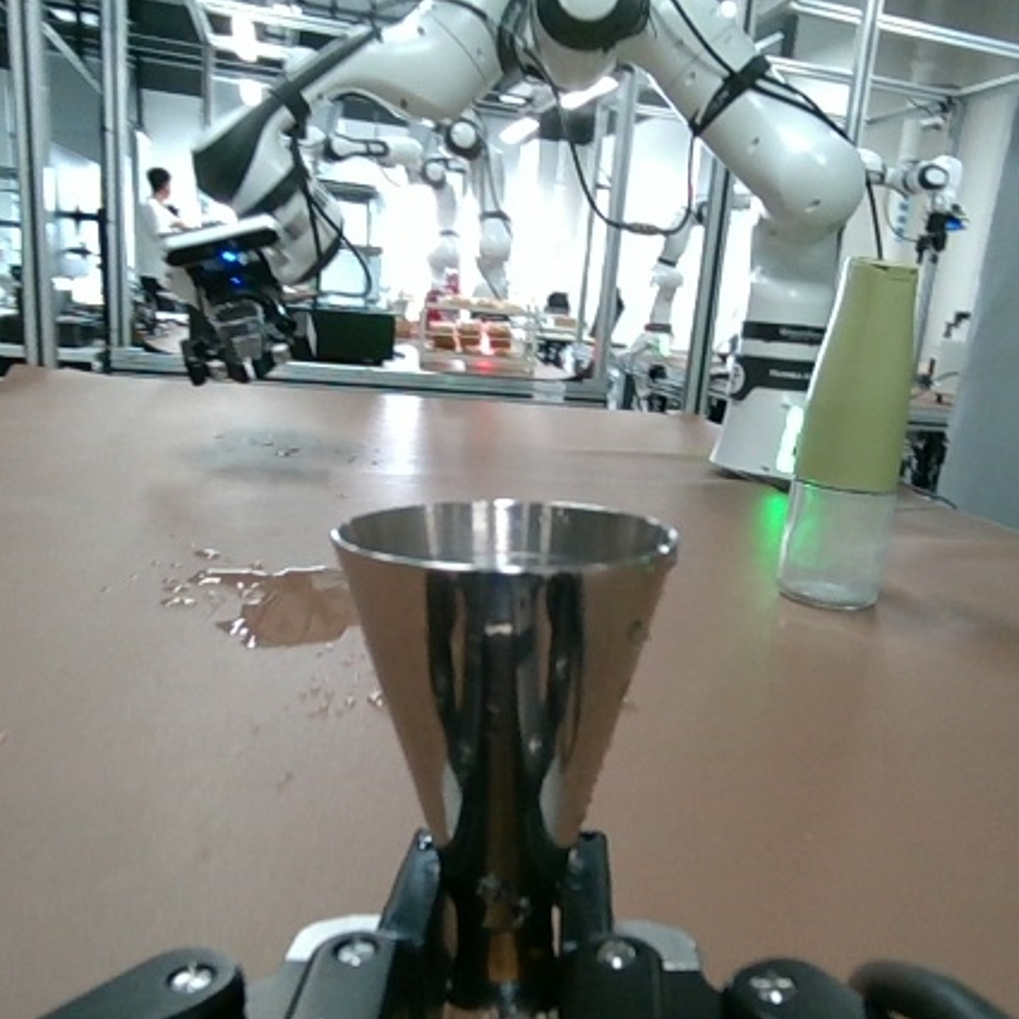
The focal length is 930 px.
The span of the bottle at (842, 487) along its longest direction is 9 in.
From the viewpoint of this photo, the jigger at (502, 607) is 4 in away.
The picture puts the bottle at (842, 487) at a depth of 25 in.
